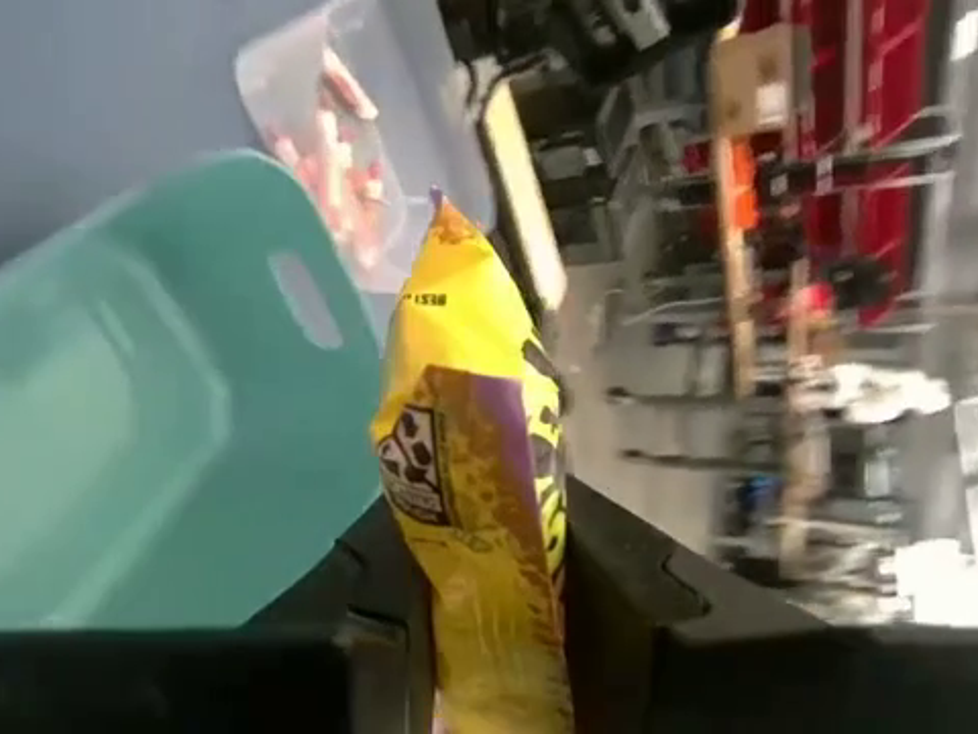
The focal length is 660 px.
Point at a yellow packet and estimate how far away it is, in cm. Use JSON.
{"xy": [463, 427], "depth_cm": 7.0}
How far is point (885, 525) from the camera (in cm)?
412.3
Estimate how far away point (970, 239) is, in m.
3.812
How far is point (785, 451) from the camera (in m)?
3.575
